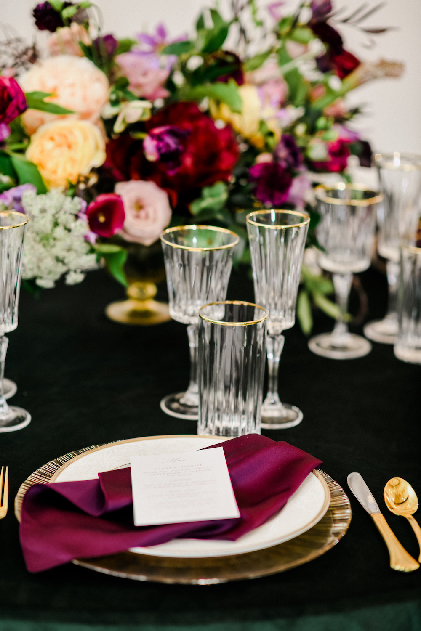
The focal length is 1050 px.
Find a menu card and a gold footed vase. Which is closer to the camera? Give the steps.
Menu card: pixel (182, 487), depth ≈ 101.5 cm
Gold footed vase: pixel (139, 306), depth ≈ 168.0 cm
Depths: 101.5 < 168.0
Answer: menu card
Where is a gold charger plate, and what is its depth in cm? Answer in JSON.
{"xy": [209, 564], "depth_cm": 94.0}
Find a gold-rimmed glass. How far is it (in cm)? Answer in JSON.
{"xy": [276, 295], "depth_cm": 127.4}
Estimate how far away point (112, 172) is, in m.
1.445
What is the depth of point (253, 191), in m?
1.506
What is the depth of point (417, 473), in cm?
116.8
